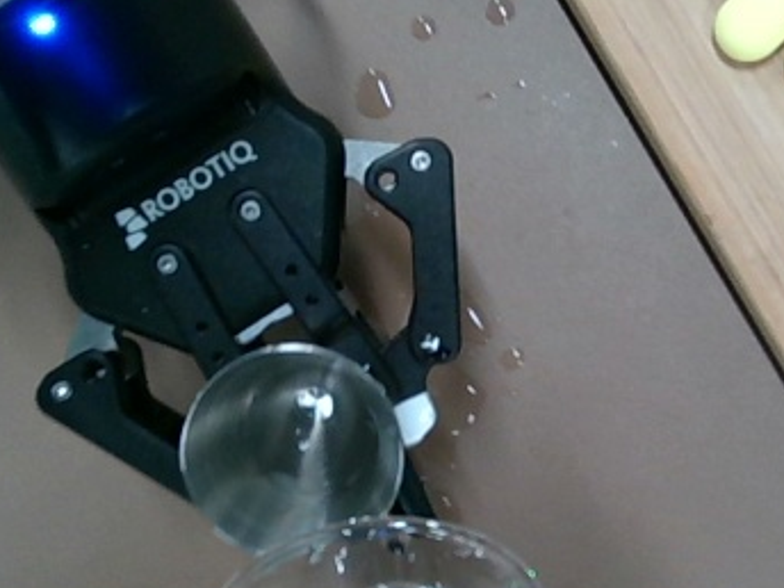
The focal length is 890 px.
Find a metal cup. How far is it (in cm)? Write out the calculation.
Location: (292, 452)
Opposite edges: (183, 471), (394, 410)
Apparent span = sqrt((394 - 183)^2 + (471 - 410)^2) = 220 px
Physical span ≈ 4.3 cm
Distance = focal length * physical span / apparent span = 890 * 4.3 / 220 = 17.4 cm
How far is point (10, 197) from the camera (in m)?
0.343
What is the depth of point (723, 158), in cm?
28.4
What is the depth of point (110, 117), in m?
0.183
